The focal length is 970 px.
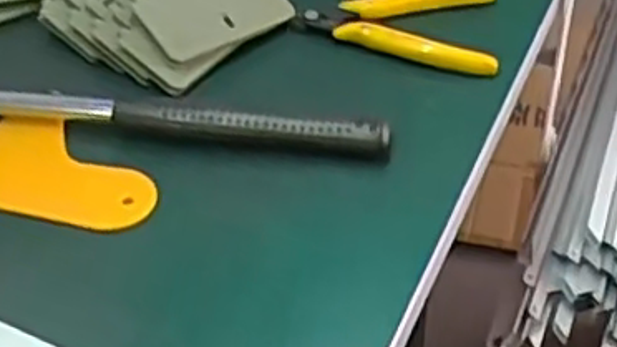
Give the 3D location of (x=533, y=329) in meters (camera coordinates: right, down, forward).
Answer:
(0.143, 0.100, 0.610)

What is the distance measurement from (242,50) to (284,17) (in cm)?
3.1

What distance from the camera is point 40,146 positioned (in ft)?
1.580

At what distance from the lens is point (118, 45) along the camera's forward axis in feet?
1.686

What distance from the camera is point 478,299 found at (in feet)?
4.249

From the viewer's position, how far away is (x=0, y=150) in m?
0.482

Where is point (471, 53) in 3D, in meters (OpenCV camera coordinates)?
(0.087, -0.064, 0.510)

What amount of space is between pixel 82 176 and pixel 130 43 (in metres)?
0.083

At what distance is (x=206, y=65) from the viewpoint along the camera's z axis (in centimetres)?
51.6

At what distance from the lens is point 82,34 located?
0.525m

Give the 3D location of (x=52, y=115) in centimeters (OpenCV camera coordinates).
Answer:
(-12.2, -2.8, 48.8)

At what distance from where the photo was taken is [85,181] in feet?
1.518

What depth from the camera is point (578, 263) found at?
2.030ft

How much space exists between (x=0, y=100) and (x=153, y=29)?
3.19 inches

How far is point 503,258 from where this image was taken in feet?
4.409
